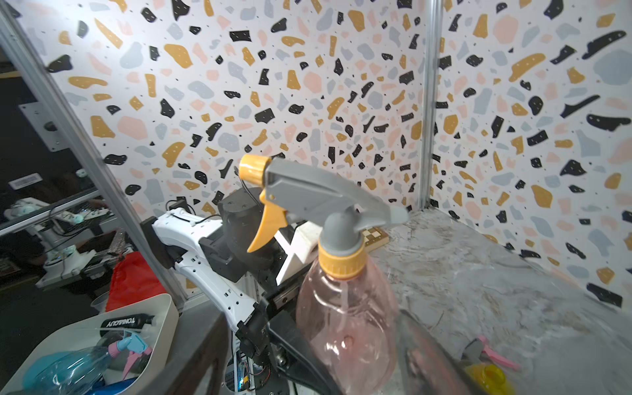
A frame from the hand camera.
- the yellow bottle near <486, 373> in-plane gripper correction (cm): 27.5 right, 30.4 down
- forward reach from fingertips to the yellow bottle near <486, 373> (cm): 13.7
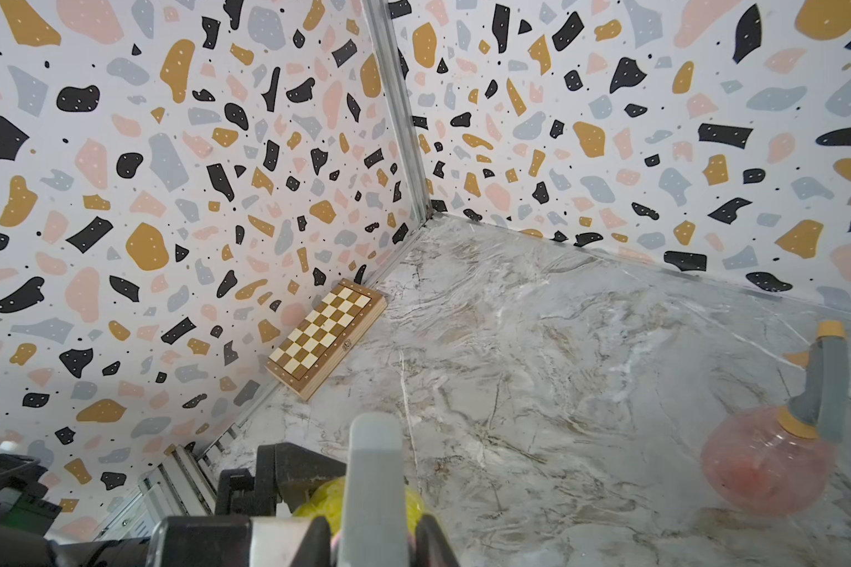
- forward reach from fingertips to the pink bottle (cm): 20.0
